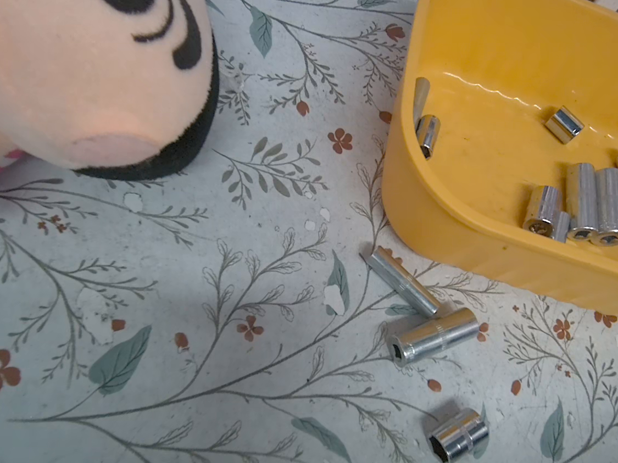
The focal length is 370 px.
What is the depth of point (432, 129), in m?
0.23
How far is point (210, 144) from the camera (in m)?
0.21
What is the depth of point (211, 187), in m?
0.20
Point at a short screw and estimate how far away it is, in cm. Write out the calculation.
Location: (458, 440)
Edge pixels: (434, 453), (483, 417)
Span in pixels = √((483 − 434)² + (453 − 417)²) = 61 px
Actual span ≈ 2.9 cm
Depth = focal length × actual span / span in pixels = 370 × 2.9 / 61 = 17.6 cm
